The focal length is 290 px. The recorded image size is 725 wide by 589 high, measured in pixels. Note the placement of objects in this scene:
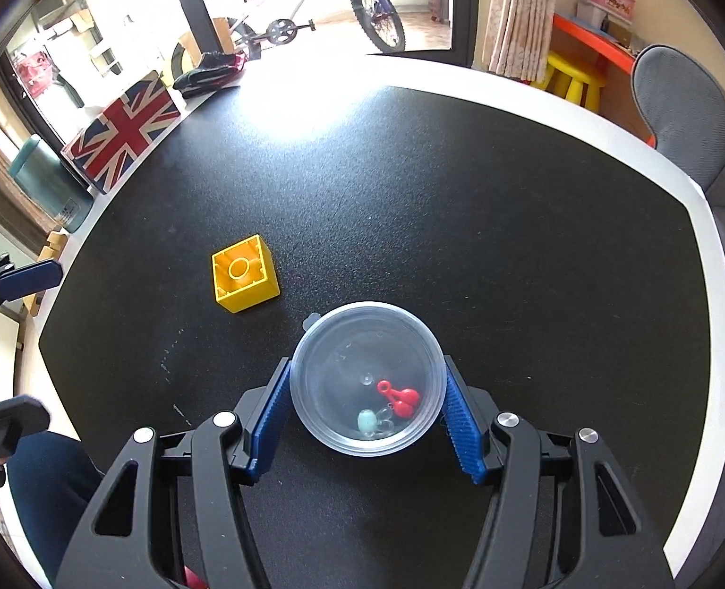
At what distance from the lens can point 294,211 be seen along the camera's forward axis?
186 millimetres

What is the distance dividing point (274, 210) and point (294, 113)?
0.445 feet

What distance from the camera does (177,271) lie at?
18.0 centimetres

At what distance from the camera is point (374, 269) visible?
16.1 cm

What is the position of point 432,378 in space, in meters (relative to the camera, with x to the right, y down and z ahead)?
(0.026, 0.031, 0.103)

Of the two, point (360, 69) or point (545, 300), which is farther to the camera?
point (360, 69)

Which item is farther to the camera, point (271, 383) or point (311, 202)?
point (311, 202)

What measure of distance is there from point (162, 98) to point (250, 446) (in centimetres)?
44.6

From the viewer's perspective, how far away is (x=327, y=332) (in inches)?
4.51

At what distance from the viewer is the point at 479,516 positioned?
10.1cm

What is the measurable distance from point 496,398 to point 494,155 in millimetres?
174

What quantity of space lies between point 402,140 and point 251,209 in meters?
0.127

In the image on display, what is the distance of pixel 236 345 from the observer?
152 millimetres

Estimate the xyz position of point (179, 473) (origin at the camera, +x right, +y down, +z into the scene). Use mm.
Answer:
(-54, 53, 61)

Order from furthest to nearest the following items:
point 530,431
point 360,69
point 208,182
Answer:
point 360,69 → point 208,182 → point 530,431

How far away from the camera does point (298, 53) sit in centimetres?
103.5

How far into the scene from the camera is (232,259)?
152mm

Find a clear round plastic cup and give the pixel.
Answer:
(368, 379)
